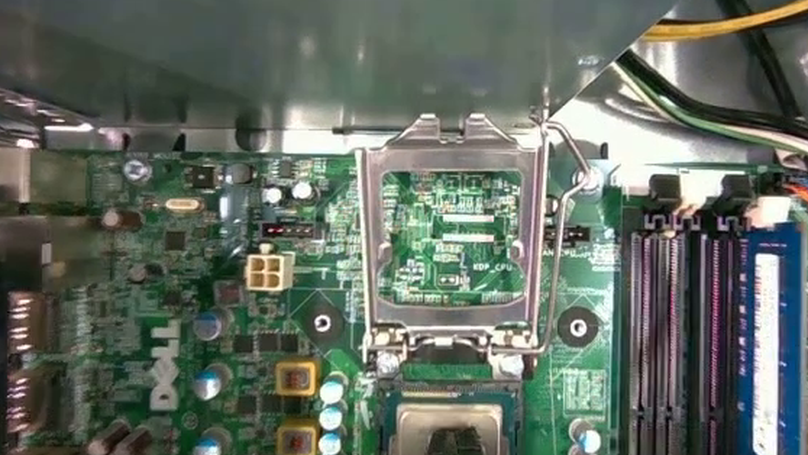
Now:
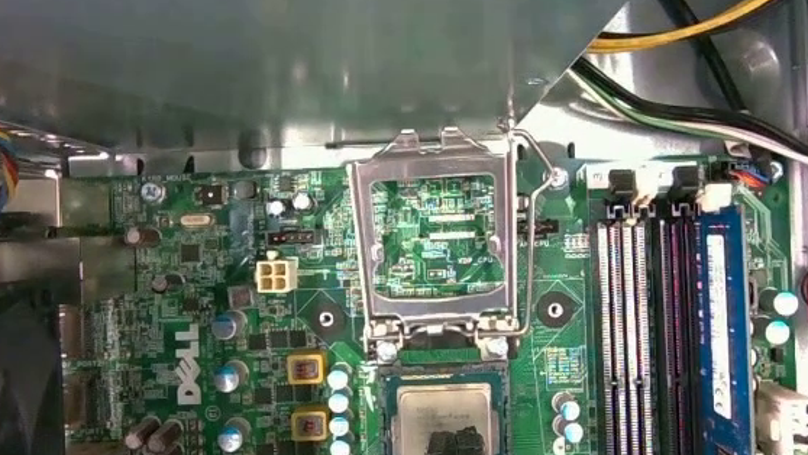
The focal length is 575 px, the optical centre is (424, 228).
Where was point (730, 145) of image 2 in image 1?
[783, 155]
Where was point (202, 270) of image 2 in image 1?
[186, 260]
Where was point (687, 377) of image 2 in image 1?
[722, 411]
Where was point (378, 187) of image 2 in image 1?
[389, 179]
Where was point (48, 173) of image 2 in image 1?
[20, 142]
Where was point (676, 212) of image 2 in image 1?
[723, 226]
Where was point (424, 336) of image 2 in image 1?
[431, 349]
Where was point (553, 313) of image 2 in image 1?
[576, 331]
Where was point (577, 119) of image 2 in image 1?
[612, 117]
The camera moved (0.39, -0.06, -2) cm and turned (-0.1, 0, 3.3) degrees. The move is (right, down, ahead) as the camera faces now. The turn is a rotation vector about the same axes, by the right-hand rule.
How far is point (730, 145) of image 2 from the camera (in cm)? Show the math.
In image 1: (783, 155)
Lens distortion: small
With the camera's turn undone = (783, 155) rotated by (0.1, 0, -3.3) degrees = (778, 133)
Shift in x = 778 - 730 = 48 px
Pixels from centre = 778 - 424 = 354 px
Depth = (focal length × move right - pixels from centre × move ahead) / shift = (575 × 0.39 - 354 × (-2)) / 48 = (224.25 - (-708)) / 48 = 932.25 / 48 = 19.4 cm
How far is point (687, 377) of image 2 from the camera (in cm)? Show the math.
In image 1: (722, 411)
Lens distortion: small
With the camera's turn undone = (722, 411) rotated by (0.1, 0, -3.3) degrees = (732, 392)
Shift in x = 732 - 687 = 45 px
Pixels from centre = 732 - 424 = 308 px
Depth = (focal length × move right - pixels from centre × move ahead) / shift = (575 × 0.39 - 308 × (-2)) / 45 = (224.25 - (-616)) / 45 = 840.25 / 45 = 18.7 cm
